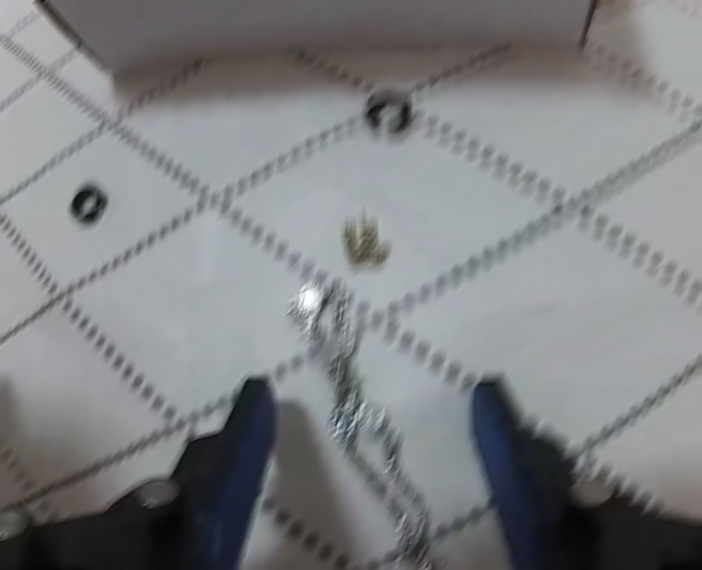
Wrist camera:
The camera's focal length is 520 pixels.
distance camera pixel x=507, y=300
About 5.2 inches

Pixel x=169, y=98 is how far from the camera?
About 6.8 inches

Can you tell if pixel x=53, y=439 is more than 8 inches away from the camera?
No

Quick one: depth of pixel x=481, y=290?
About 5.3 inches

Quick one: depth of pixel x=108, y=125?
About 6.9 inches

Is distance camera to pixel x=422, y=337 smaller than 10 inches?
Yes

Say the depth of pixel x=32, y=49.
About 8.0 inches

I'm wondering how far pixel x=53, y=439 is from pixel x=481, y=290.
About 5.5 inches

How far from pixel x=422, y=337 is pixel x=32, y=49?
About 9.0 inches

